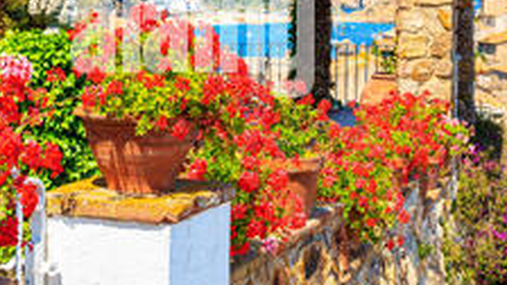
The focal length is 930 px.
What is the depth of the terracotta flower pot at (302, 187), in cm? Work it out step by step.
Opposite edges: (312, 157), (305, 217)
Actual size ≈ 35.6 cm
Size in pixels = √((312 − 305)² + (217 − 157)²) = 60 px
Depth = focal length × actual size ÷ size in pixels = 930 × 35.6 ÷ 60 = 551.8 cm
